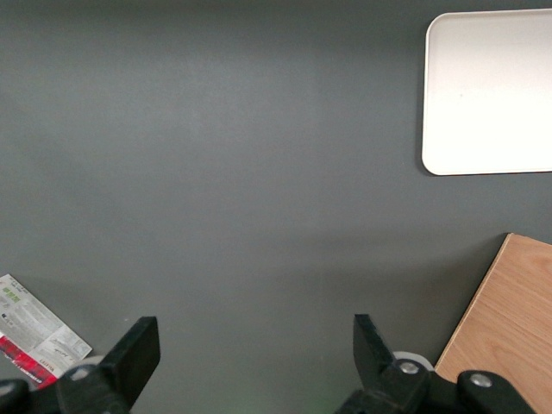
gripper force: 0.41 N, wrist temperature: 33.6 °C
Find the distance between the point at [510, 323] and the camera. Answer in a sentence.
The photo places the point at [510, 323] at a depth of 53.2 cm.
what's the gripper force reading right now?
0.41 N
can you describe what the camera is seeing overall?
it's a mostly empty grey surface with a white rounded panel or tray at the top right and a wood-grain object at the lower right. a white package with a red band and small print pokes in at the left. two black gripper fingers come up from the bottom edge.
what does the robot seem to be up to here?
it looks like it's hovering over the surface with its gripper open, maybe getting ready to pick something up.
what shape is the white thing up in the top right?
a rectangle with rounded corners
